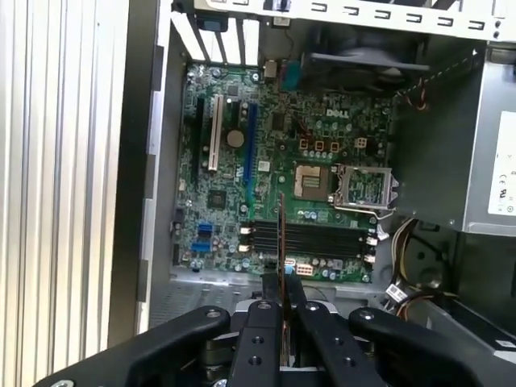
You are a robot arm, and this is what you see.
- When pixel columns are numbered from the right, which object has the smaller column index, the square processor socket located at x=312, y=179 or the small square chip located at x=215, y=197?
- the square processor socket
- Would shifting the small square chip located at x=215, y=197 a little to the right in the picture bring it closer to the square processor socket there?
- yes
